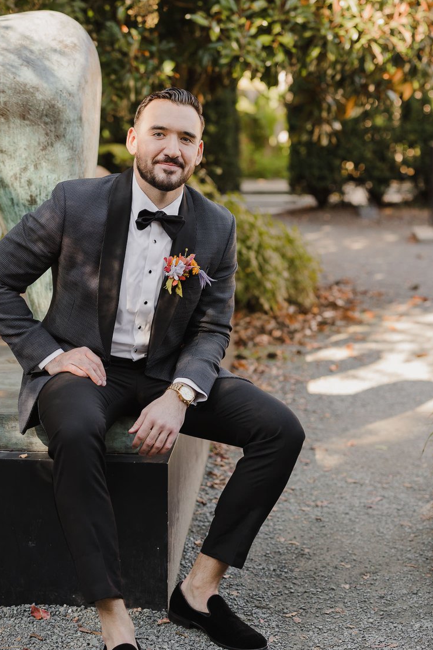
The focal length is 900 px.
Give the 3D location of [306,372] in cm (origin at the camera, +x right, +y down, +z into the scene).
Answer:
(59, 31, 589)

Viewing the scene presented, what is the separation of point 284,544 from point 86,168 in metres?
1.65

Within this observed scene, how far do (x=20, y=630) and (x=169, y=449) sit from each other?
2.42ft

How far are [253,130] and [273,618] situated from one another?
2147cm

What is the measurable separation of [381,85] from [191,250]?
4.64 metres

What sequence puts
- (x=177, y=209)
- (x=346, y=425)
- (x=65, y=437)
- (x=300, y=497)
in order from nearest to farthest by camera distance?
(x=65, y=437), (x=177, y=209), (x=300, y=497), (x=346, y=425)

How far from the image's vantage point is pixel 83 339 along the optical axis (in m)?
2.83

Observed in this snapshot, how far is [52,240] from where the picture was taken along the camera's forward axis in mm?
2783

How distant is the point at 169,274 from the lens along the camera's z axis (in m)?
2.79

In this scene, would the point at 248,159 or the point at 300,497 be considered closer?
the point at 300,497

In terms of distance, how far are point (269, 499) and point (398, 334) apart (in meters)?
4.16

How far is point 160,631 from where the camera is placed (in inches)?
111

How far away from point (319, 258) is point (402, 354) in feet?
7.00

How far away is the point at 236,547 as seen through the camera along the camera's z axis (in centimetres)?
276

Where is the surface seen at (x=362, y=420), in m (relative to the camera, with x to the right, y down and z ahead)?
(0.80, 0.53, 4.99)

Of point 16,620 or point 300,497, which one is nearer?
point 16,620

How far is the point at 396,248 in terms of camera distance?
10.7m

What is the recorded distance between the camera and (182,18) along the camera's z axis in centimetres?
661

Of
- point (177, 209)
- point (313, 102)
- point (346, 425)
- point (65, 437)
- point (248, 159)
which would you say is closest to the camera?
point (65, 437)

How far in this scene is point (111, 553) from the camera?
2.47 meters

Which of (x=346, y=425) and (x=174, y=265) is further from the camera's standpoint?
(x=346, y=425)

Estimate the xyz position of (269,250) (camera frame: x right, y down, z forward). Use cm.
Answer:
(42, -60, 719)

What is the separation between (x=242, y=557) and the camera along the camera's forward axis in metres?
2.77
